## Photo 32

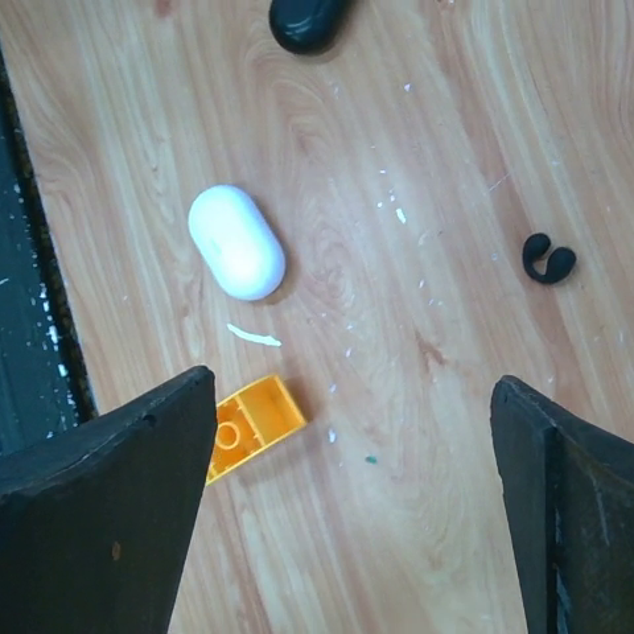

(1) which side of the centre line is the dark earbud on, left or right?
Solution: Right
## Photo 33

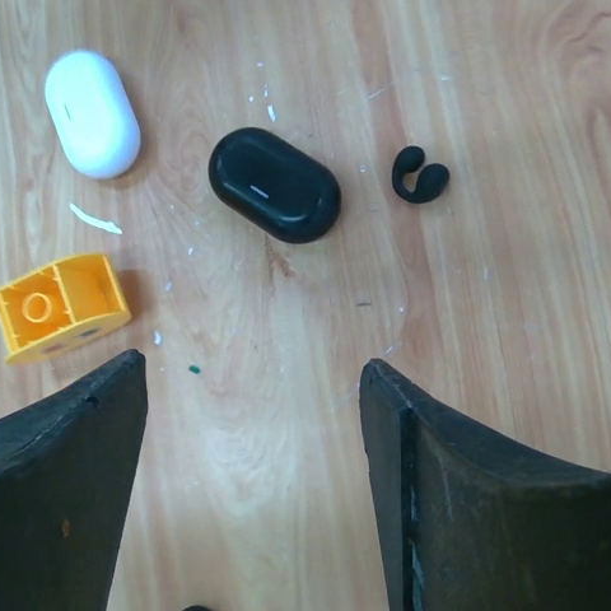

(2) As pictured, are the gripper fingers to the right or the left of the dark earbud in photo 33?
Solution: Left
